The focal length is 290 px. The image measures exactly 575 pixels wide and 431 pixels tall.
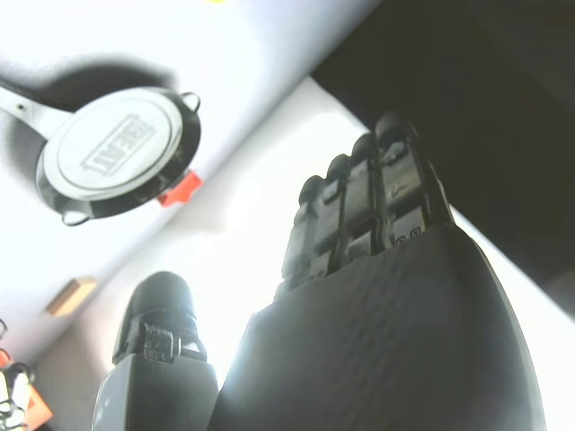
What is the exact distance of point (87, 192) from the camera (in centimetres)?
28.6

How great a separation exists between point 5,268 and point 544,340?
674mm

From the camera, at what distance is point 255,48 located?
0.341 metres

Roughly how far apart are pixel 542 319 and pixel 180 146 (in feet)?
1.806

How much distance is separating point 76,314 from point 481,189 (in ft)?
2.430

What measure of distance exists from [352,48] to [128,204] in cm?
48.4

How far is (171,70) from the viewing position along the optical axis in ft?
0.890

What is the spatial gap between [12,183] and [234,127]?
265mm

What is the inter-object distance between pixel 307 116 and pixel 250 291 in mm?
307

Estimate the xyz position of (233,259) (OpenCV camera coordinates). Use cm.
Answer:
(-12.2, 4.9, 48.5)

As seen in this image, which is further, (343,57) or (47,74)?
(343,57)

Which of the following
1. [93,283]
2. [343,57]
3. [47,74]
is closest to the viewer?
[47,74]

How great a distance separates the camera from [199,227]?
19.06 inches

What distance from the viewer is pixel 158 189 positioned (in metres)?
0.351

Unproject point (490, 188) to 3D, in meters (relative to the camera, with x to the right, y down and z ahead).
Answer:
(0.353, -0.079, 0.571)

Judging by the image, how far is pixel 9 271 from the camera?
29.2 cm

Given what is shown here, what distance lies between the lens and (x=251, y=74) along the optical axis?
1.225ft

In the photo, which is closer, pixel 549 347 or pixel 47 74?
pixel 47 74

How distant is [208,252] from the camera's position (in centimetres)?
48.3

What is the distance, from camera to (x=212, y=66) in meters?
0.309

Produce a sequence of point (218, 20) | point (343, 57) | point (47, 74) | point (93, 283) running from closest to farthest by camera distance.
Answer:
point (47, 74)
point (218, 20)
point (93, 283)
point (343, 57)

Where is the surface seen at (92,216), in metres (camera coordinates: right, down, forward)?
(-0.216, -0.012, 0.295)

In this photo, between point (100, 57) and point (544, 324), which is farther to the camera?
point (544, 324)
